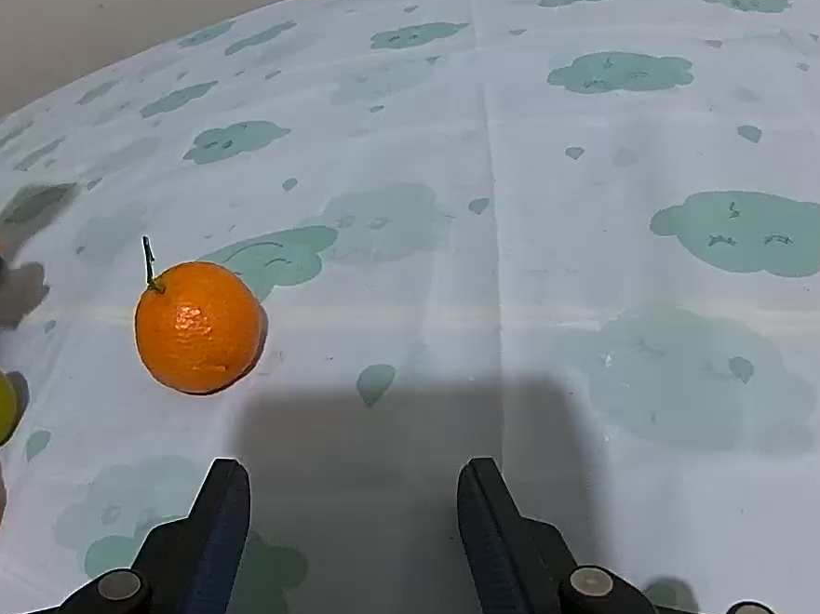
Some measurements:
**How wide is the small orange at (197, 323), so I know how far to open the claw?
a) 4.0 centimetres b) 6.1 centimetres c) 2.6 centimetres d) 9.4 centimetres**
a

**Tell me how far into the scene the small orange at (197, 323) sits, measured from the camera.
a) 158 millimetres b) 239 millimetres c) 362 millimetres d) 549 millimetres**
a

